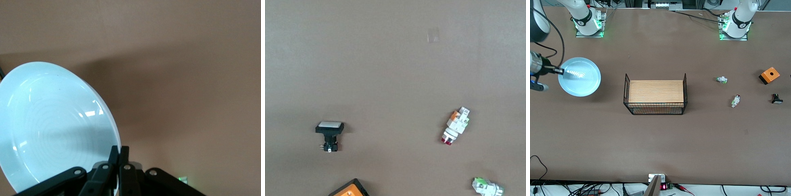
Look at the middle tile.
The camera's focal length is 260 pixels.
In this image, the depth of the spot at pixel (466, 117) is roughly 52.3 centimeters.
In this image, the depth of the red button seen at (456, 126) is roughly 51.8 centimeters.
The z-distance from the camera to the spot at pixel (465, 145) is 55.5 centimeters.
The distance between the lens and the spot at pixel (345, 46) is 54.0 centimeters.
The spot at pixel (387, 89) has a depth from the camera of 54.7 centimeters.
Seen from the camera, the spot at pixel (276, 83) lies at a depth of 55.3 centimeters.
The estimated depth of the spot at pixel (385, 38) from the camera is 53.6 centimeters.
